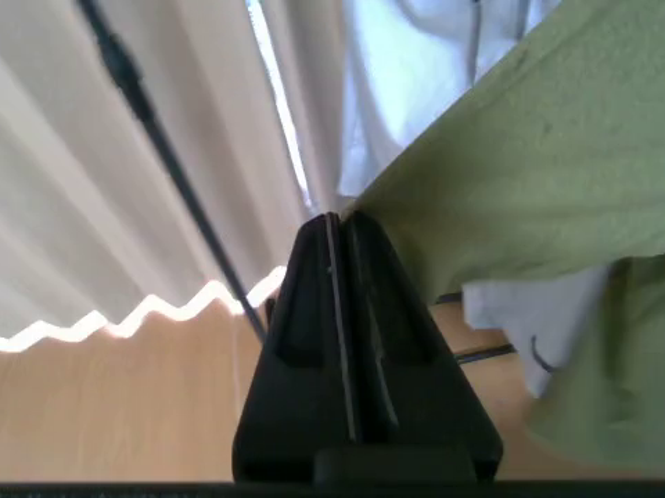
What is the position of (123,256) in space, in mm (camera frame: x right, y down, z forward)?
(-515, 19, 1080)

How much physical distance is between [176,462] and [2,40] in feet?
3.07

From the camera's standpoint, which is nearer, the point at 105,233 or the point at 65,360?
the point at 105,233

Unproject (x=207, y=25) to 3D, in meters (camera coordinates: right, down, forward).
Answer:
(-0.199, -0.353, 0.698)

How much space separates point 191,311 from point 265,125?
0.65 metres

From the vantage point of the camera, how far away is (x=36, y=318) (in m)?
1.22

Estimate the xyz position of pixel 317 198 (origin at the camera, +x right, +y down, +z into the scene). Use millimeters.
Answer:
(-36, -116, 1032)

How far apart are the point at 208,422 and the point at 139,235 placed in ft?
1.61

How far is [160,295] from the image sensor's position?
1223 millimetres

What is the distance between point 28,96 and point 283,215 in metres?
0.55

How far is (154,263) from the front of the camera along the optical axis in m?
1.08

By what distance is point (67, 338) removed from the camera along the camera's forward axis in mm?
1289

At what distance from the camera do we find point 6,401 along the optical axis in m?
1.21

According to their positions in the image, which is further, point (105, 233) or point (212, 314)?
point (212, 314)

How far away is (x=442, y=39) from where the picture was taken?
21.87 inches

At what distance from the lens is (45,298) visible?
114.4 cm

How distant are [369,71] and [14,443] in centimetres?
129.2

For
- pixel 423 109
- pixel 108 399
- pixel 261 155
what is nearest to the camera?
pixel 423 109

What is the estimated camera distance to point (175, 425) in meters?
1.11

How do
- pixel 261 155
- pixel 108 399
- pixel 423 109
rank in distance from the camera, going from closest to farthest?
pixel 423 109 → pixel 261 155 → pixel 108 399

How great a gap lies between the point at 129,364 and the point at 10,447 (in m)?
0.37

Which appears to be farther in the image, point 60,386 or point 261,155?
point 60,386

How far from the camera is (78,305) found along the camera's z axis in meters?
1.19
